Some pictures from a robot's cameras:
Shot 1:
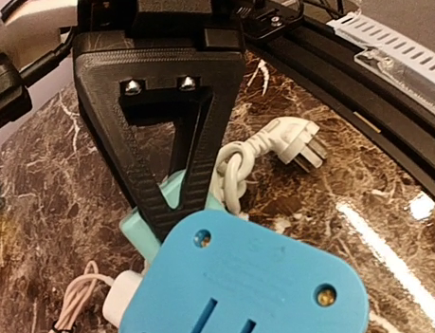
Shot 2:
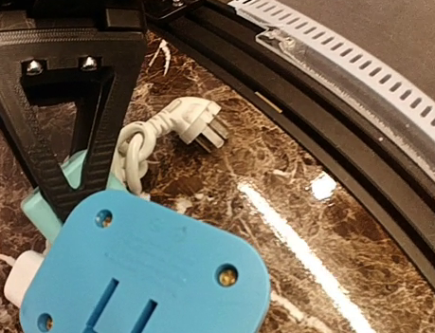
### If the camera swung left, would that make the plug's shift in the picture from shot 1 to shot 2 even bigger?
no

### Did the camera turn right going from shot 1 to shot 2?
yes

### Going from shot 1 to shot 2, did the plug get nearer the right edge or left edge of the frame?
left edge

